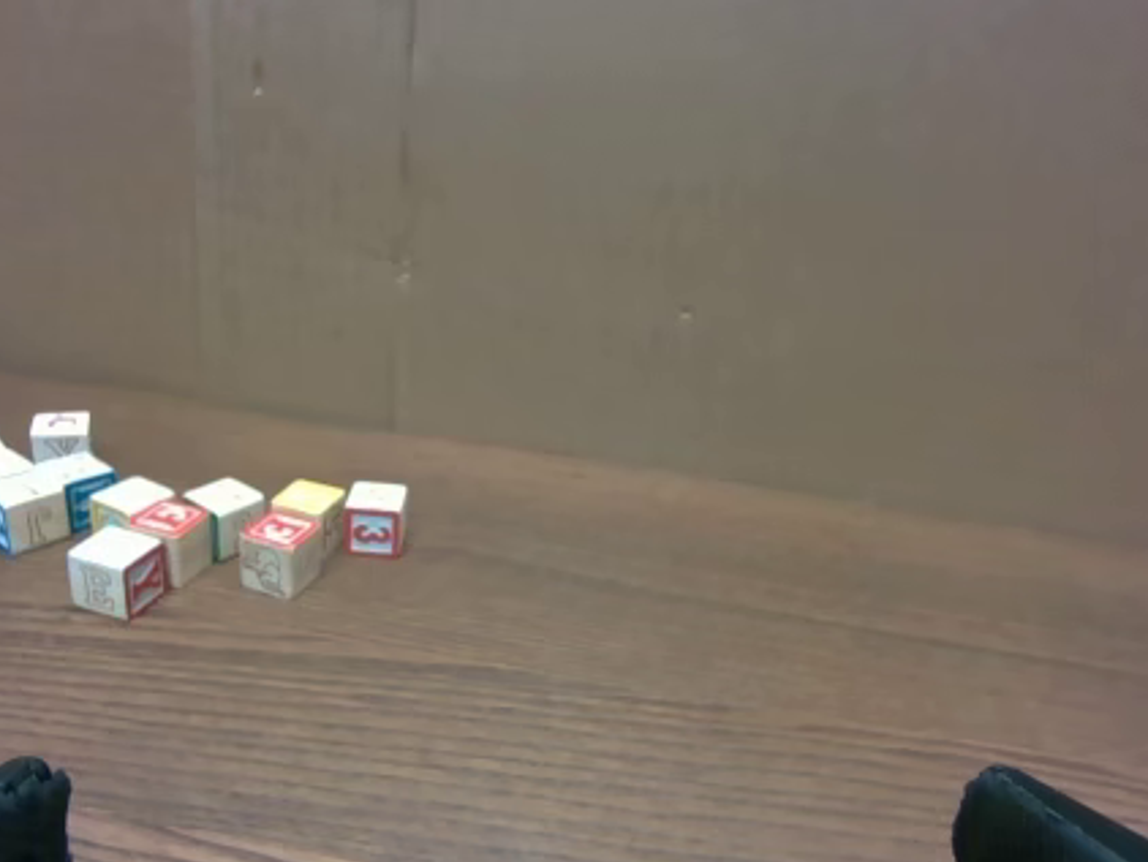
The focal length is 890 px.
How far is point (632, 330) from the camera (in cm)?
59.0
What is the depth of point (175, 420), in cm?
61.8
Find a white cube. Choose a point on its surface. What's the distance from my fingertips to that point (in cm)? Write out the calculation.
Where the fingertips would meet: pixel (533, 810), depth ≈ 9.5 cm
White cube: pixel (118, 580), depth ≈ 39.7 cm
Ahead = object depth - fingertip depth = 39.7 - 9.5 = 30.2 cm
Right of the fingertips ≈ -18.8 cm
Down from the fingertips ≈ 0.8 cm
Straight-line distance = √(ahead² + right² + down²) = √(30.2² + (-18.8)² + 0.8²) = 35.6 cm
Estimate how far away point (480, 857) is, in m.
0.309
